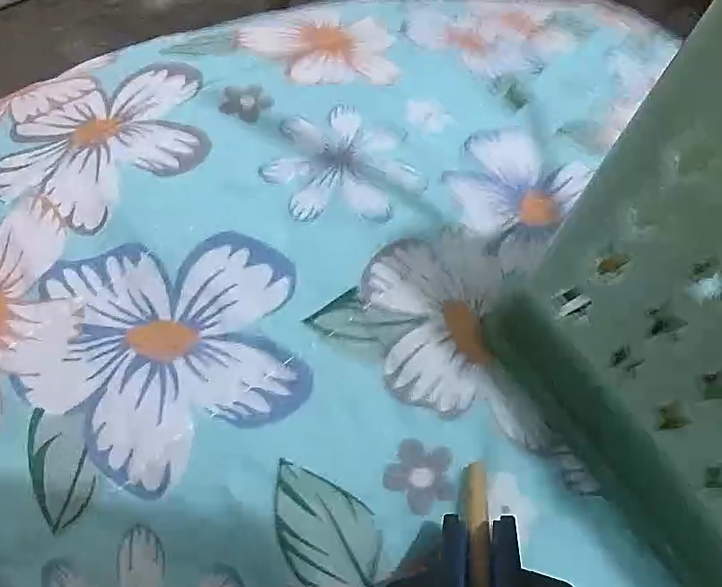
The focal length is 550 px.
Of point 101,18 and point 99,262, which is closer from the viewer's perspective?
point 99,262

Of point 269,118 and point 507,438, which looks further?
point 269,118

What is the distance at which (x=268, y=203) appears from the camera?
0.15 meters

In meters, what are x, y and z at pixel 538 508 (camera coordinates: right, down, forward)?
(0.040, 0.049, 0.115)

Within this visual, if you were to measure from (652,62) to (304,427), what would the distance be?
295 mm

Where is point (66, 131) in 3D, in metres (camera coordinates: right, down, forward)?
(-0.096, -0.055, 0.154)

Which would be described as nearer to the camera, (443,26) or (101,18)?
(443,26)

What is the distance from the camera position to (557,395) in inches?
5.05

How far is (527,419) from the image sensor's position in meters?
0.13

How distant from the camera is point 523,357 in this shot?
133 millimetres

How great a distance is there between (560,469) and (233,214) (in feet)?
0.34

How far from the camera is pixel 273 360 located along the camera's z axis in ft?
0.41

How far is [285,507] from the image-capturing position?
107 mm

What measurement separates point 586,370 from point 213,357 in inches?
3.34

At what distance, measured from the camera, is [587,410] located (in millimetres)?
121

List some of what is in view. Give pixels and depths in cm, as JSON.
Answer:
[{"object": "floral tablecloth", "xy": [159, 351], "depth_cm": 11.9}]

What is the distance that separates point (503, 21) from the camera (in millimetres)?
253

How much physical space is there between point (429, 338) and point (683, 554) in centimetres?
8.3
